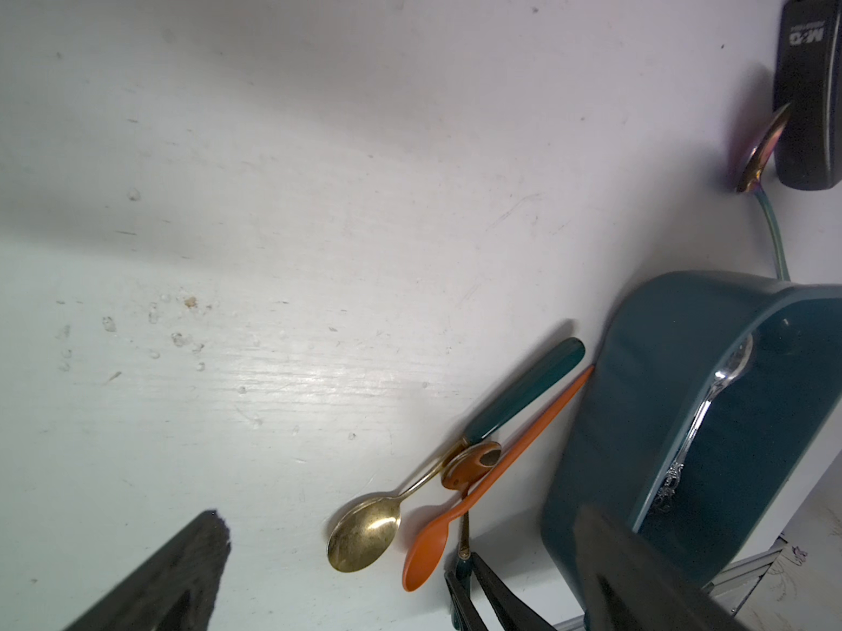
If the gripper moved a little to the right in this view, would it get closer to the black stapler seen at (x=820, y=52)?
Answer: yes
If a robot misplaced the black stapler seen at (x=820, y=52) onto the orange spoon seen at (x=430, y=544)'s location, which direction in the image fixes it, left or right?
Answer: right
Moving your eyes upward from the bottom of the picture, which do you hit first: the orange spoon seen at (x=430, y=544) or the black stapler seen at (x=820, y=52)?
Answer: the orange spoon
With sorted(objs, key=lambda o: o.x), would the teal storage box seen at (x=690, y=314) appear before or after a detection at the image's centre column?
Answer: after
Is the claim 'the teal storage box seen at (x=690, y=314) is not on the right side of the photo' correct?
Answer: no
